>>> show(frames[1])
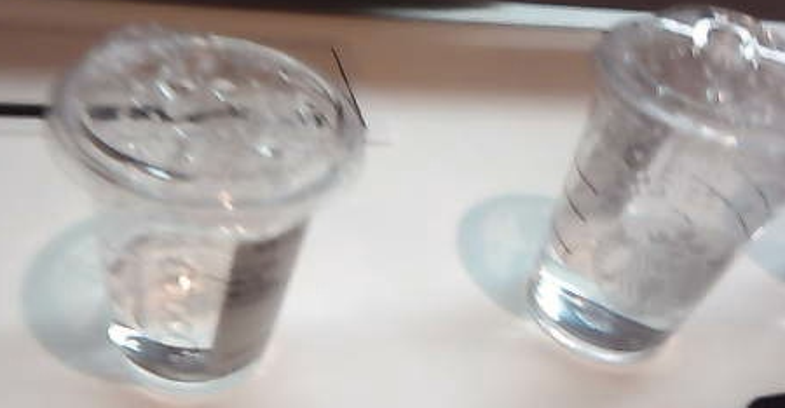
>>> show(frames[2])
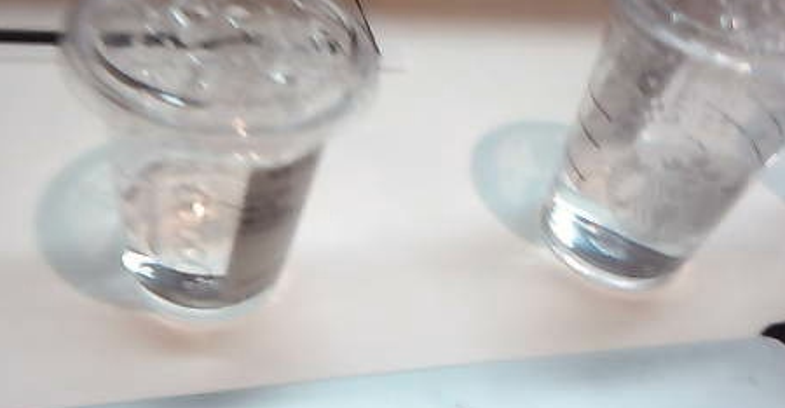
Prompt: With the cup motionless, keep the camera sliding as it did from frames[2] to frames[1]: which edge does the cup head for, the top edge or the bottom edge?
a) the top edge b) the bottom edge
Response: b

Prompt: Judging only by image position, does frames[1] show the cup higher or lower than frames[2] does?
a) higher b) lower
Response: b

